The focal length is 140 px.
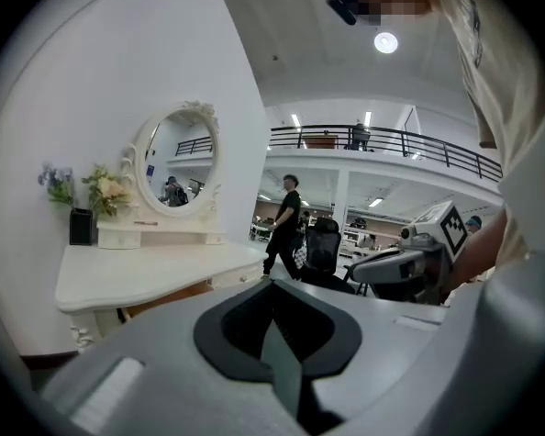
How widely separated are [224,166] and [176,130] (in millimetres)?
420

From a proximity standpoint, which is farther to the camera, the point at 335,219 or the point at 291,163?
the point at 291,163

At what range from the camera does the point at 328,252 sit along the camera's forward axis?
1712mm

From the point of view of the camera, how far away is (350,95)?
3.328 meters

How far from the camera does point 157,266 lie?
39.9cm

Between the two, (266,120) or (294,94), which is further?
(294,94)

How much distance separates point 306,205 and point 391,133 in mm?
4742

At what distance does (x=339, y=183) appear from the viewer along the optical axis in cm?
290.8

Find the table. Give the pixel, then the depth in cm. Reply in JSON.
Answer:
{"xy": [152, 273], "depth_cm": 35.0}

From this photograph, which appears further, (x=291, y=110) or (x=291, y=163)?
(x=291, y=110)

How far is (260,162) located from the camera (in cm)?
149.8

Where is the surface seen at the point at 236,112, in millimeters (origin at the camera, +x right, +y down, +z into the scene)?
(-305, -879, 961)

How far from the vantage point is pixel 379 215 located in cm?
560.5

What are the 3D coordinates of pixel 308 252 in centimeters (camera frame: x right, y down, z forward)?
(45.2, 43.9, 167.8)

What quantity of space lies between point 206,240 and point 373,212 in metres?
7.032

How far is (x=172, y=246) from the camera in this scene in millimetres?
623

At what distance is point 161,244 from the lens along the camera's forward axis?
599 millimetres

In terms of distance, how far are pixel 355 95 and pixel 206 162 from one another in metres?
5.446
